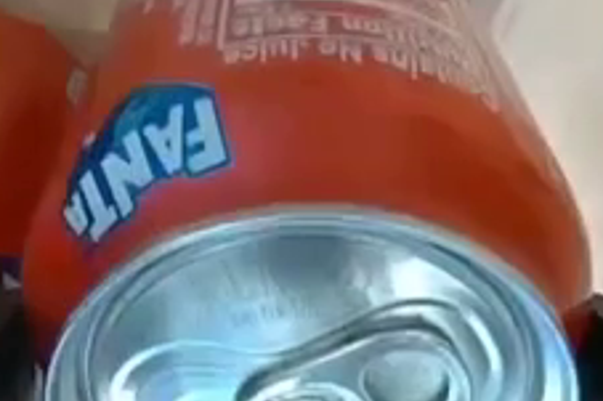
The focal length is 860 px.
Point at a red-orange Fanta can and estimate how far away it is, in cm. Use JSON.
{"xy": [312, 221], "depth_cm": 7.8}
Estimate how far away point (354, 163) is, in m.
0.080
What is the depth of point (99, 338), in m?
0.087
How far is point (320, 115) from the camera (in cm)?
8.3
